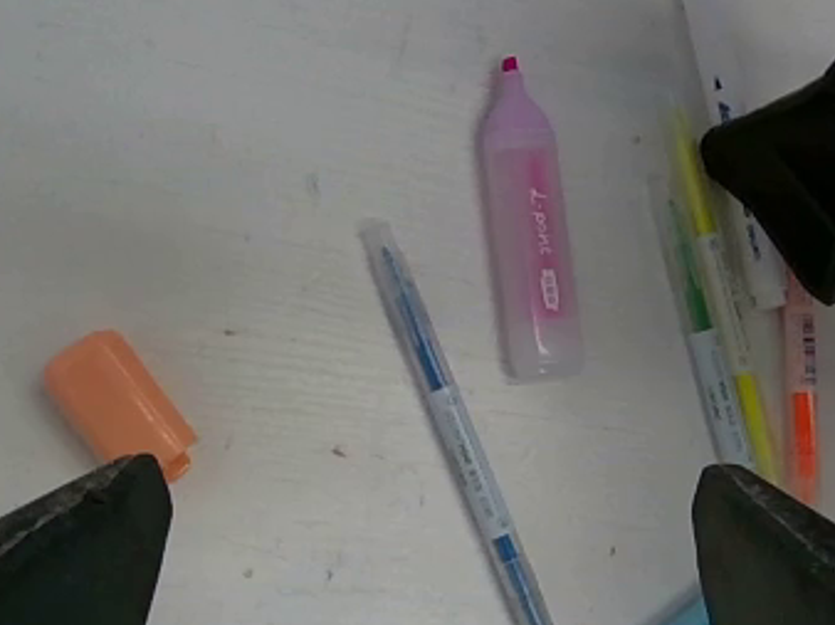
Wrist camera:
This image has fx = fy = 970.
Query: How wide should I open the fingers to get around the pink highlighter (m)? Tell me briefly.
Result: In reality, the pink highlighter is 0.023 m wide.
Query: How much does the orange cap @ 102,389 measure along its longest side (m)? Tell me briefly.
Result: Lengthwise, the orange cap @ 102,389 comes in at around 0.044 m.
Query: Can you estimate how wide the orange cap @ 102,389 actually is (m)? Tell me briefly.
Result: The orange cap @ 102,389 is approximately 0.023 m in width.
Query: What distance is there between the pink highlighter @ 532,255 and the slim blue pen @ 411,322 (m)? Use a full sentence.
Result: A straight line from the pink highlighter @ 532,255 to the slim blue pen @ 411,322 would be 0.043 m long.
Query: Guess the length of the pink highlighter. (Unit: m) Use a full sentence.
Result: The object referred to as the pink highlighter is roughly 0.103 m long.
